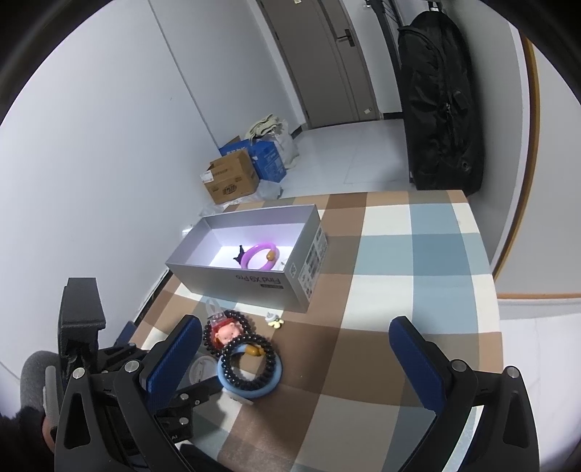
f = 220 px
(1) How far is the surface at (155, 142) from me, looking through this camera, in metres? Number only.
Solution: 0.884
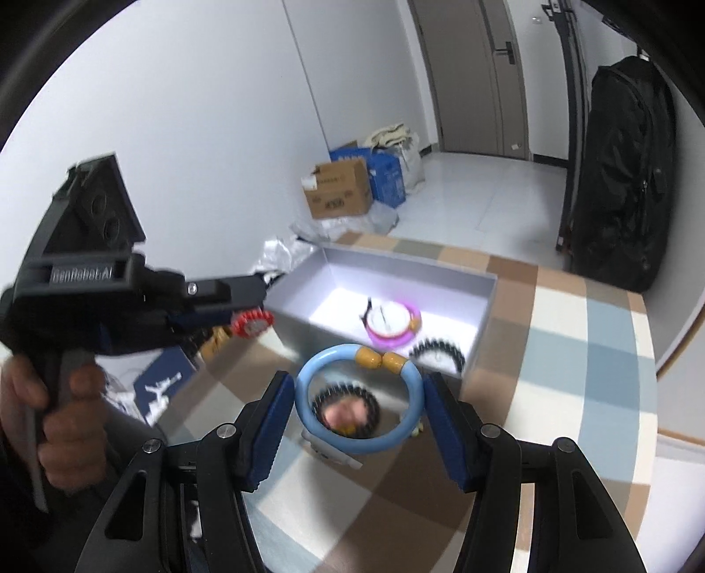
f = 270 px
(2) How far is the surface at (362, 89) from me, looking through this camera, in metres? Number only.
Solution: 1.270
